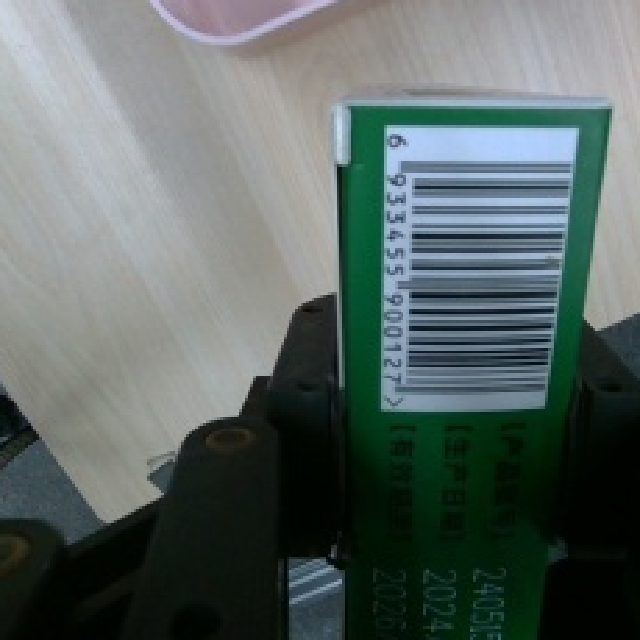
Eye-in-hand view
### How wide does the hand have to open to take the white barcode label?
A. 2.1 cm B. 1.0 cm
A. 2.1 cm

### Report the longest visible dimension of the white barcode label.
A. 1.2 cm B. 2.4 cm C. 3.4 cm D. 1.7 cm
C. 3.4 cm

